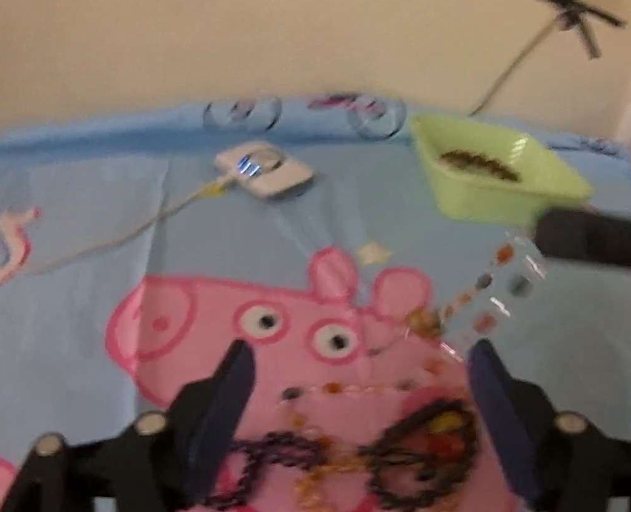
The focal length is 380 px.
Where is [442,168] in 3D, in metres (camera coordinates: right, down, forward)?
(0.104, -0.073, 0.300)

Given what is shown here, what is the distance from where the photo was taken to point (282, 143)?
407mm

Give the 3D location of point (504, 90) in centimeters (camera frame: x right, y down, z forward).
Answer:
(26.7, -24.3, 47.1)

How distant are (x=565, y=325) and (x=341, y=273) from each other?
17.1cm

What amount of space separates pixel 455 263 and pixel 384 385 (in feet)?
0.417

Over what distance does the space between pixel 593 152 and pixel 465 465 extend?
59.8cm

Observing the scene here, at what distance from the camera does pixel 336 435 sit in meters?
0.174

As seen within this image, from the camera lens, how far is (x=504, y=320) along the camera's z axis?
0.239m

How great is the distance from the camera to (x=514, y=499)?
0.473 feet

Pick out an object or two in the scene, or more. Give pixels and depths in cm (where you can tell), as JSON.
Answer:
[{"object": "multicoloured bead necklace", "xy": [483, 283]}, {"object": "green bin", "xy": [498, 173]}, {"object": "blue cartoon-pig sheet", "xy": [74, 248], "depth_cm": 25.9}, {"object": "cable", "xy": [191, 199]}]

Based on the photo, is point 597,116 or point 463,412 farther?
point 597,116

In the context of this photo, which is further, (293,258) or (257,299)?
(293,258)

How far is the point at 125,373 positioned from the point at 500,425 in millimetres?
186

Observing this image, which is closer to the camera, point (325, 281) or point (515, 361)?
point (515, 361)

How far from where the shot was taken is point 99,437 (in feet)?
0.511

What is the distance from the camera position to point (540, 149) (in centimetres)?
38.8

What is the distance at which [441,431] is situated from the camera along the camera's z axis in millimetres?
168

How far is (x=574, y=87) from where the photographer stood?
484 mm
